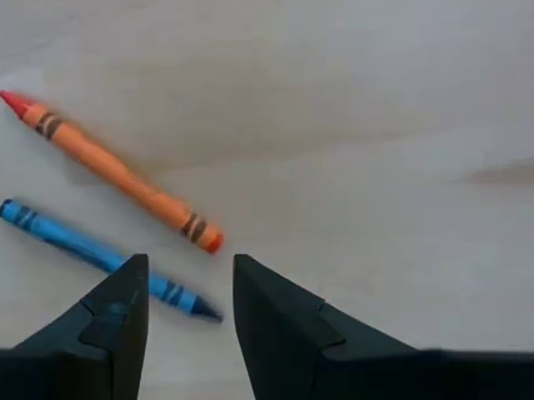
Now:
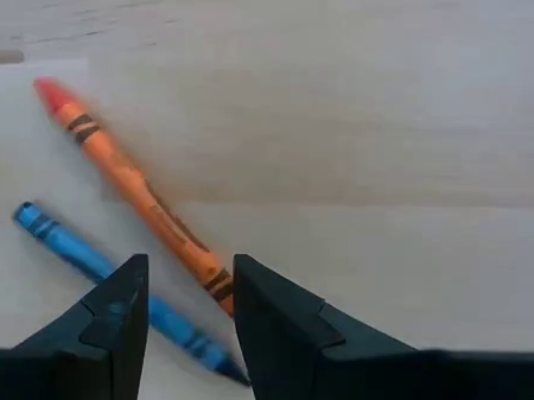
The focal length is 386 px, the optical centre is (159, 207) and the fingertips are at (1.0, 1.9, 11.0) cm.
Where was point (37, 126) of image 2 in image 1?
[6, 131]
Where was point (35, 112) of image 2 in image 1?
[2, 119]
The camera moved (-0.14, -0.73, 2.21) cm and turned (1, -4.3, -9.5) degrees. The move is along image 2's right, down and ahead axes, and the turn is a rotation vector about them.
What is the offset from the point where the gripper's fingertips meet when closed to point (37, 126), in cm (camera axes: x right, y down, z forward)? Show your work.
Same point in image 1: (6, 131)
Lens distortion: small
With the camera's turn undone = (6, 131) rotated by (-1, 4.3, 9.5) degrees = (52, 119)
Parallax in x = 52 - 37 = 15 px
Pixels from centre = 52 - 159 = -107 px
Depth = (focal length · move right - pixels from centre · move ahead) / parallax = (386 · (-0.14) - (-107) · 2.21) / 15 = (-54.04 - (-236.47)) / 15 = 182.43 / 15 = 12.2 cm
Right of the camera = (x - centre x) · depth / focal length = (37 - 159) · 12.2 / 386 = -3.9 cm
Down from the camera = (y - centre y) · depth / focal length = (126 - 207) · 12.2 / 386 = -2.6 cm
Offset = (right, down, depth) - fingertips = (-3.9, -2.6, 12.2) - (1.0, 1.9, 11.0) = (-4.9, -4.5, 1.2) cm
Would closing now pinch that exact spot? no
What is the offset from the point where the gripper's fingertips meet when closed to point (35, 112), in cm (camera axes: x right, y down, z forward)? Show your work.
Same point in image 1: (2, 119)
Lens distortion: small
With the camera's turn undone = (2, 119) rotated by (-1, 4.3, 9.5) degrees = (51, 107)
Parallax in x = 51 - 35 = 16 px
Pixels from centre = 51 - 159 = -108 px
Depth = (focal length · move right - pixels from centre · move ahead) / parallax = (386 · (-0.14) - (-108) · 2.21) / 16 = (-54.04 - (-238.68)) / 16 = 184.64 / 16 = 11.5 cm
Right of the camera = (x - centre x) · depth / focal length = (35 - 159) · 11.5 / 386 = -3.7 cm
Down from the camera = (y - centre y) · depth / focal length = (112 - 207) · 11.5 / 386 = -2.8 cm
Offset = (right, down, depth) - fingertips = (-3.7, -2.8, 11.5) - (1.0, 1.9, 11.0) = (-4.7, -4.7, 0.5) cm
Would closing now pinch that exact spot? no
